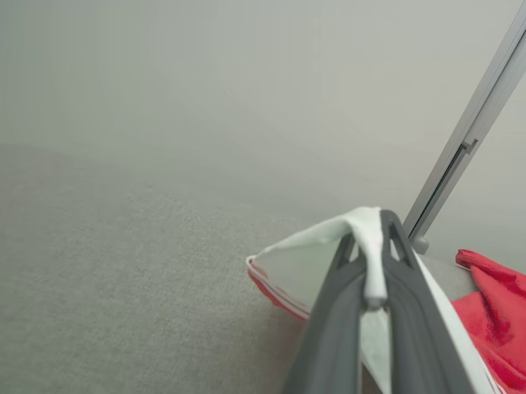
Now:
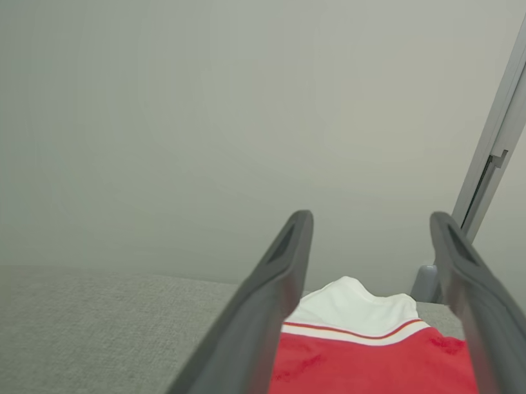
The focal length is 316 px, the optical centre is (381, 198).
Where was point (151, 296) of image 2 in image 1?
[172, 191]
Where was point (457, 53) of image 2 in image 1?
[448, 49]
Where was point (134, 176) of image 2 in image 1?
[148, 105]
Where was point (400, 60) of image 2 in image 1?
[399, 46]
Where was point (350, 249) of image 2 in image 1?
[329, 204]
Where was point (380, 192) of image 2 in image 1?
[364, 158]
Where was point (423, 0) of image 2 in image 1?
out of view
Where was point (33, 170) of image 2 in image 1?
[54, 83]
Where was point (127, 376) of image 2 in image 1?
[159, 233]
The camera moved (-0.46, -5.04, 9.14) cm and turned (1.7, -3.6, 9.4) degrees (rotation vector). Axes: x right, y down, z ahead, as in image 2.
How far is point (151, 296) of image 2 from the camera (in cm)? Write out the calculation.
Match in image 1: (172, 191)
Lens distortion: too large to triangulate
Depth ≈ 28.8 cm
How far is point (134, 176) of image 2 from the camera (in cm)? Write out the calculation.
Match in image 1: (148, 105)
Lens distortion: too large to triangulate
Depth ≈ 53.3 cm
